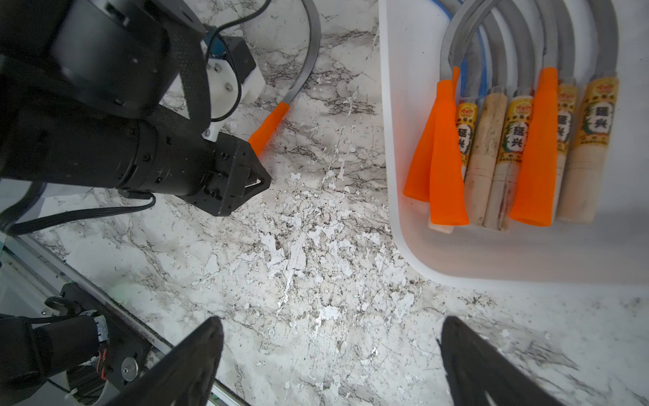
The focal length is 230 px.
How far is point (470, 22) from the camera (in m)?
0.26
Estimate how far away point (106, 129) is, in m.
0.12
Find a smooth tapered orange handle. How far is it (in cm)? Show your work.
Position in the image: (537, 176)
Edge pixels: (529, 224), (558, 88)
Span in pixels = sqrt((558 - 529)^2 + (224 - 88)^2) = 139 px
Real span: about 12.9 cm
Depth = focal length * real span / span in pixels = 230 * 12.9 / 139 = 21.3 cm
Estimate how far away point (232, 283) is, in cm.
31.2
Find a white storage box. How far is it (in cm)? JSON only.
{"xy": [593, 257], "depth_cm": 20.9}
